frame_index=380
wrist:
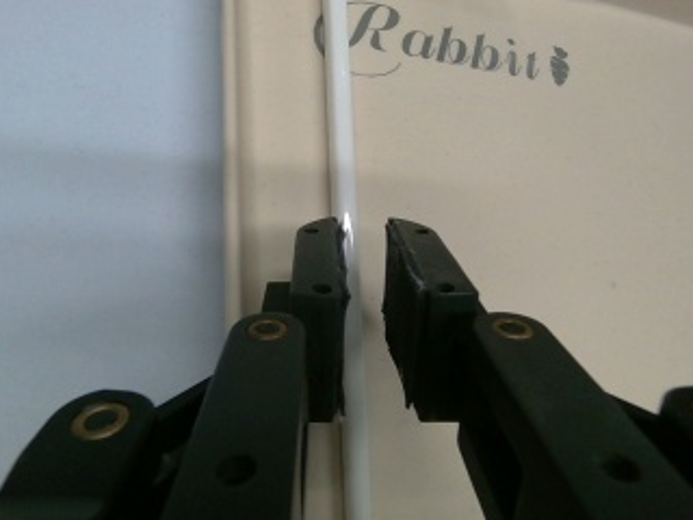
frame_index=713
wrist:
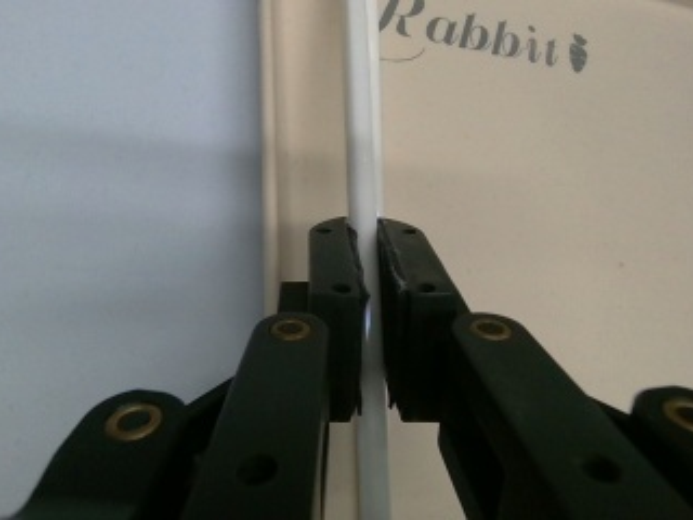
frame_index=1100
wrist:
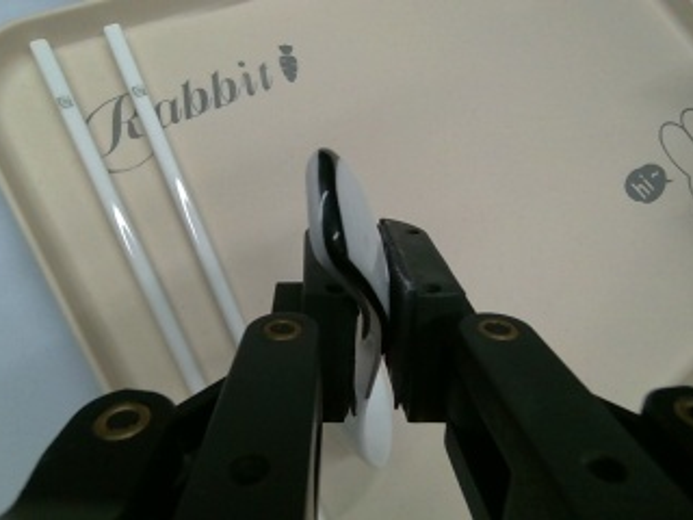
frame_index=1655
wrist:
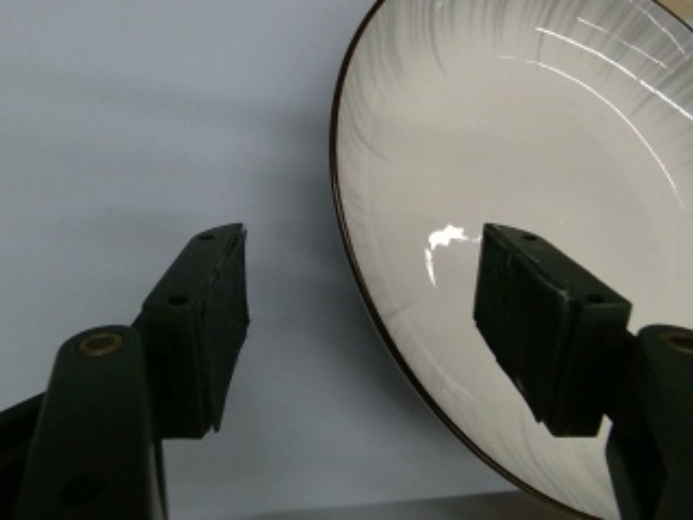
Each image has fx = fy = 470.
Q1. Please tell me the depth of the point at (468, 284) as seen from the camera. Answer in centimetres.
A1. 14.9 centimeters

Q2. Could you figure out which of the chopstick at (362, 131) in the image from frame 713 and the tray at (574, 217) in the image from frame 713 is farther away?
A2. the tray

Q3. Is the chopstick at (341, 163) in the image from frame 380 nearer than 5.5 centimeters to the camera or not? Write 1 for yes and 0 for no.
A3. 0

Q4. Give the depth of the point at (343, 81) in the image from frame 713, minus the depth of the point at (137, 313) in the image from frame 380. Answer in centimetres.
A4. 3.3 centimeters

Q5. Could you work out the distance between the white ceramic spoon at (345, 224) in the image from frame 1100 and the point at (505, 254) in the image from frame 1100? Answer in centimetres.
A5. 14.9 centimeters

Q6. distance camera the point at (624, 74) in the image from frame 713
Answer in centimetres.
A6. 19.1 centimeters

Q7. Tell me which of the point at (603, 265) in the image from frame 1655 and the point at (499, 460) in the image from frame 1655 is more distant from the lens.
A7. the point at (603, 265) in the image from frame 1655

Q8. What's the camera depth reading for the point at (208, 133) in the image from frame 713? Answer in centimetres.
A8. 12.5 centimeters

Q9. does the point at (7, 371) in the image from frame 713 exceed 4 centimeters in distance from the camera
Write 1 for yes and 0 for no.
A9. 1

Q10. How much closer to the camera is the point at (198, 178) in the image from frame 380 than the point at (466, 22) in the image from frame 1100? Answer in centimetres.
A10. 13.6 centimeters

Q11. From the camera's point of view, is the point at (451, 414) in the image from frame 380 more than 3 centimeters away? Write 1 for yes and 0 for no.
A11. 1

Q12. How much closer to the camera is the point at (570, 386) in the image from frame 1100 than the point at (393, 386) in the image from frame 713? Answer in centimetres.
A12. 2.8 centimeters

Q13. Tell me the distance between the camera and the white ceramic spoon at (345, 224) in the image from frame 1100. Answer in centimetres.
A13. 8.5 centimeters

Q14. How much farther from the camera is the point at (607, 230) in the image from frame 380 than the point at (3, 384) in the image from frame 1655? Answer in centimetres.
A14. 5.4 centimeters

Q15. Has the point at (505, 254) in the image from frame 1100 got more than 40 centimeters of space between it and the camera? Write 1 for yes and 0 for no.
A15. 0

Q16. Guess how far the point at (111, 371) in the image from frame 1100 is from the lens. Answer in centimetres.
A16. 15.2 centimeters

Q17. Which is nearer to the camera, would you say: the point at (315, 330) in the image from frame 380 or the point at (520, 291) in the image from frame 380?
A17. the point at (315, 330) in the image from frame 380

